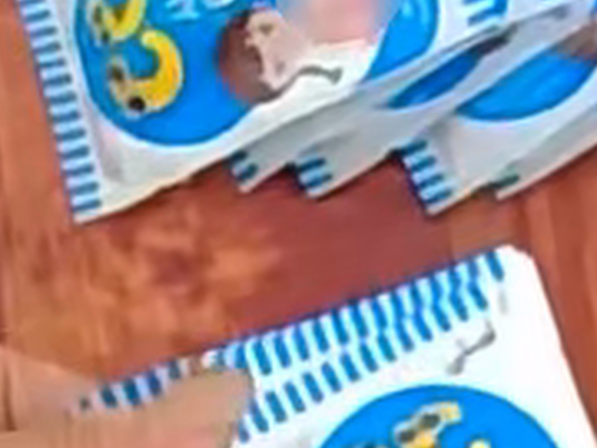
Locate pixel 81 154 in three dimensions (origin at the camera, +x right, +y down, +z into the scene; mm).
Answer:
(-48, -15, 416)

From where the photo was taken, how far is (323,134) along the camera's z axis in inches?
16.02

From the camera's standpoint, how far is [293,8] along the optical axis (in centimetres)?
39.3

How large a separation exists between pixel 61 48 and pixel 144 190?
0.131 ft

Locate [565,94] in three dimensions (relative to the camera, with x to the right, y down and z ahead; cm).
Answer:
(5.7, -2.7, 40.1)

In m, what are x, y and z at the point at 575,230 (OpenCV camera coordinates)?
(0.061, 0.001, 0.415)

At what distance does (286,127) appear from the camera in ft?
1.33

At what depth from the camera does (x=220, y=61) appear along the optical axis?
401mm

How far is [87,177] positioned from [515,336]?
0.10 m

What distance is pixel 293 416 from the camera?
0.38 metres

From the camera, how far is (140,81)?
1.334 feet

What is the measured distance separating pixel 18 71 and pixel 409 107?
0.09 m

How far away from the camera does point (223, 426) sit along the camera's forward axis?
1.017 ft

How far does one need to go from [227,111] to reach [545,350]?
83 millimetres

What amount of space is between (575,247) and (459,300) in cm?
3.9

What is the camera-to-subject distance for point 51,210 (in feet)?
1.36

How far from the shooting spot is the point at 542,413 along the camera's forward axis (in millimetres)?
387
